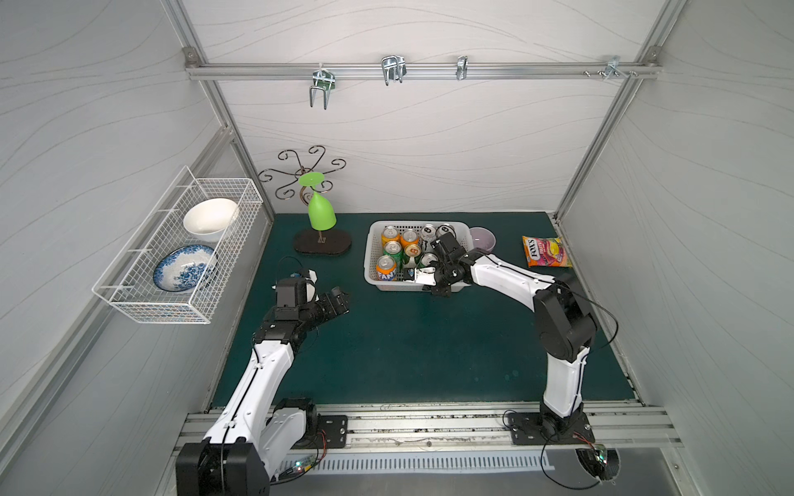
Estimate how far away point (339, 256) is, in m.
1.112
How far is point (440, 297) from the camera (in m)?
0.847
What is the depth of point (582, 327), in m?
0.531
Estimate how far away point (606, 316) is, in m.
1.017
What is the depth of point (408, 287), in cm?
96.6
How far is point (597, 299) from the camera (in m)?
1.057
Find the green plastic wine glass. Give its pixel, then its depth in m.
(322, 217), 0.955 m
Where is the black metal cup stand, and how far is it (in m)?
(325, 242), 1.138 m
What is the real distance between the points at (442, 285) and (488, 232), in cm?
39.4
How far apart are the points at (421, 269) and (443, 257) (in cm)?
9.5
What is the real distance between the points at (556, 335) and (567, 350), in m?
0.033
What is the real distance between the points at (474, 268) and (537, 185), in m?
0.698
